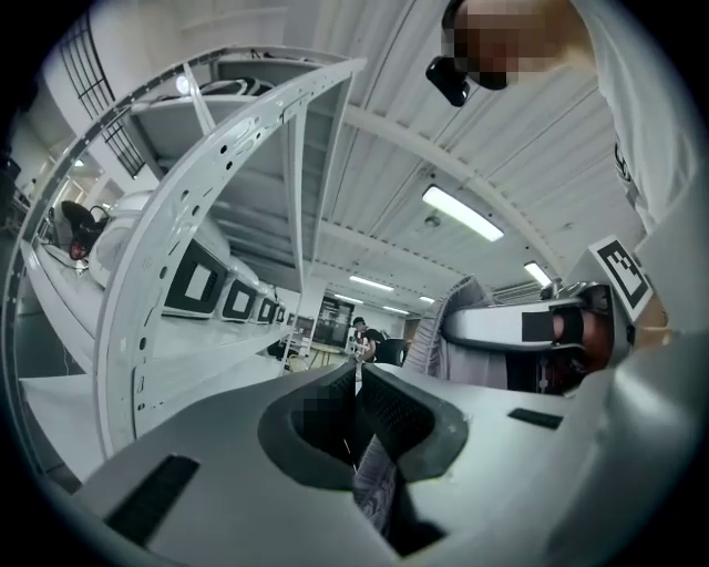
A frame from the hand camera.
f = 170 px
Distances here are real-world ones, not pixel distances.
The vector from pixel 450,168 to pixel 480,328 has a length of 6 feet.
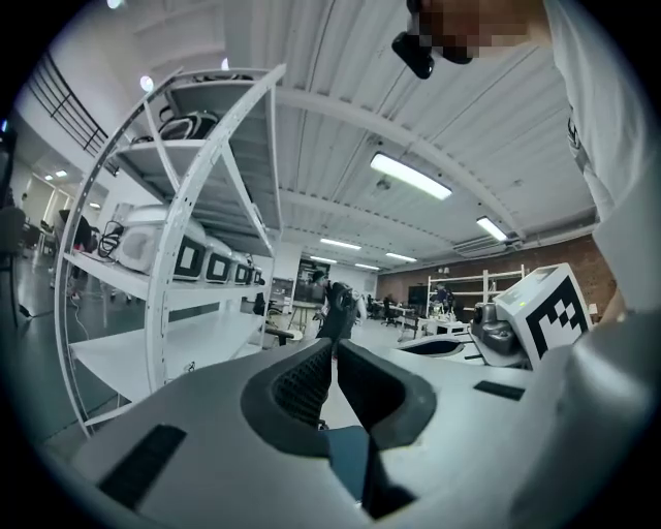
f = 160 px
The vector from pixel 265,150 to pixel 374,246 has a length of 15 feet.
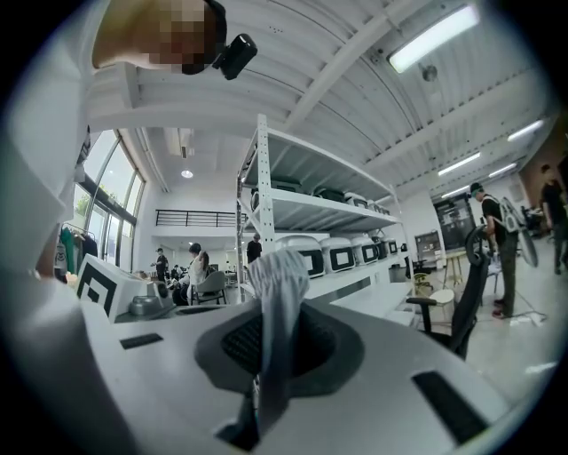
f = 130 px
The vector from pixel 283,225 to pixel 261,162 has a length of 2 feet.
